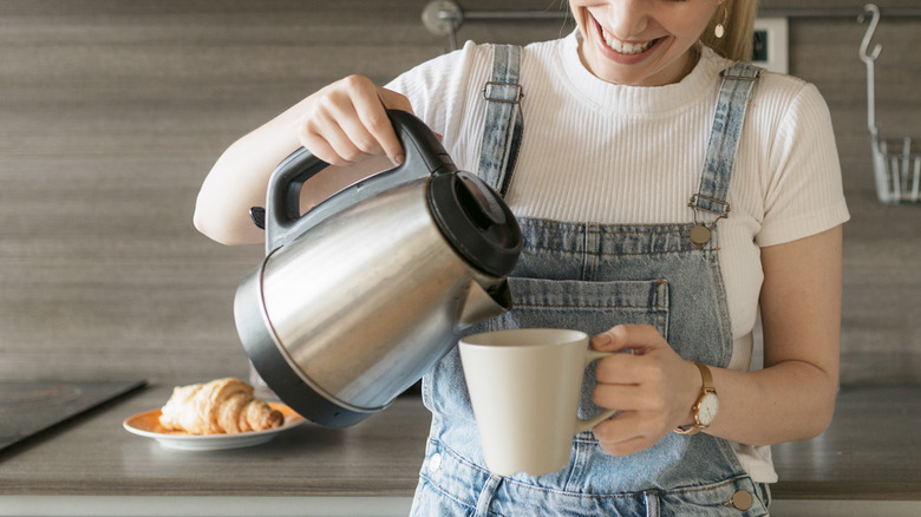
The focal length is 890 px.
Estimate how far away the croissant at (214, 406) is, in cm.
124.9
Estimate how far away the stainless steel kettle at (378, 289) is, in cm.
65.2
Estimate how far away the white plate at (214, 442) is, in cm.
121.6
